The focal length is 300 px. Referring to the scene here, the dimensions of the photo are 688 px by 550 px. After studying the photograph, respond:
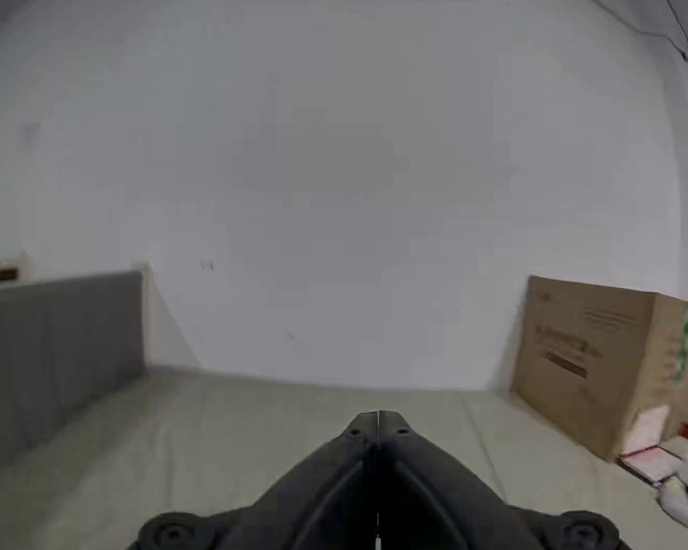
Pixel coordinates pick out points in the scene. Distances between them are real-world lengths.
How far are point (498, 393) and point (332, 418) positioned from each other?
2.315 ft

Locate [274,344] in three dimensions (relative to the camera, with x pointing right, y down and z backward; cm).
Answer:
(-25.6, 25.0, -104.8)

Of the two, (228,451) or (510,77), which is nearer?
(228,451)

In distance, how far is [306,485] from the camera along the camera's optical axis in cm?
6.5

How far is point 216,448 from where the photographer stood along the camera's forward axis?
585 millimetres

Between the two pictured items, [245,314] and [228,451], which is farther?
[245,314]

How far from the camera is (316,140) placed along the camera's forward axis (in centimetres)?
101.4

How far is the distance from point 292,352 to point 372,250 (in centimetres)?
46.9

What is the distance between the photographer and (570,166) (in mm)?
1045

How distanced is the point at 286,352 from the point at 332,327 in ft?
0.641

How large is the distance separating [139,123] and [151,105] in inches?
3.66

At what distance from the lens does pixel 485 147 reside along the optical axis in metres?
1.032

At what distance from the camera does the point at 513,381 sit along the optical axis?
3.559ft

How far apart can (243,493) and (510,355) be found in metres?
1.097

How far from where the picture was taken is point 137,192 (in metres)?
0.999

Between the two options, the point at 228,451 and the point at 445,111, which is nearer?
the point at 228,451

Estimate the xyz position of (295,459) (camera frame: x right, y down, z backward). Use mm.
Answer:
(-121, 416, -589)

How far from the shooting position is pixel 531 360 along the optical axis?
3.246 feet

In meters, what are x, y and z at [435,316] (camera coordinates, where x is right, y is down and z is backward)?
(0.337, 0.154, -1.062)

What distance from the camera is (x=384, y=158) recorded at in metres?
1.025

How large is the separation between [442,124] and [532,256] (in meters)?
0.649
